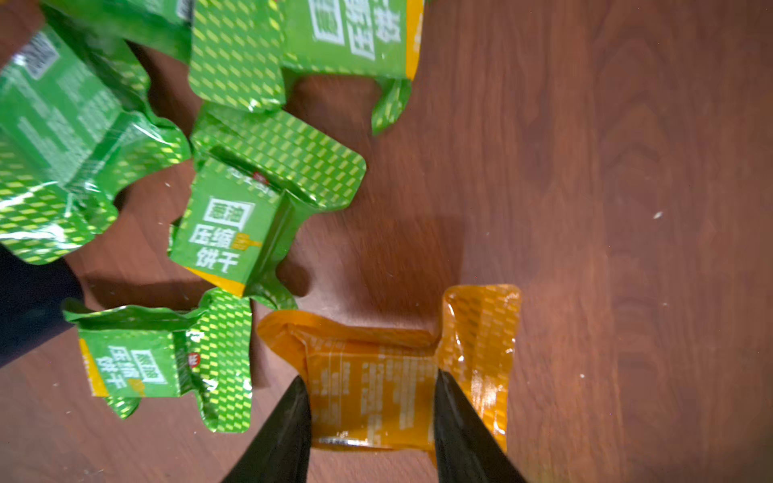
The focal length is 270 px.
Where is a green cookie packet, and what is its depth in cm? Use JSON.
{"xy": [275, 173], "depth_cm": 9.7}
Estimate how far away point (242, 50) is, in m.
0.082
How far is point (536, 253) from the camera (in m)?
0.118
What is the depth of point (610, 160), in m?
0.107
